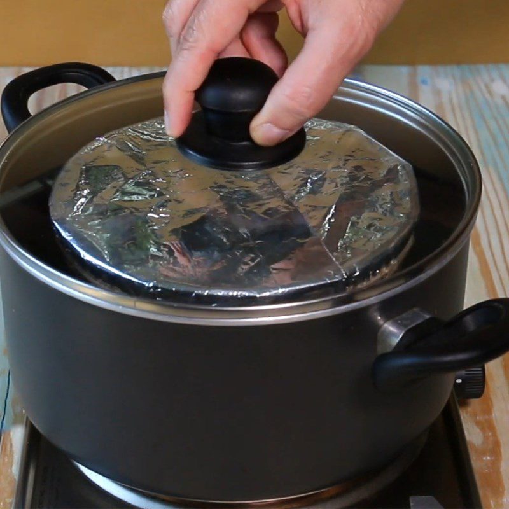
What's the distance from my viewpoint to the aluminum foil cover?
about 0.546 m
Pick the farther one: the lid knob @ column 234, row 119 or the stove control knob @ column 470, row 383.
the stove control knob
From the image, estimate how long the aluminum foil cover really is.
about 0.174 m
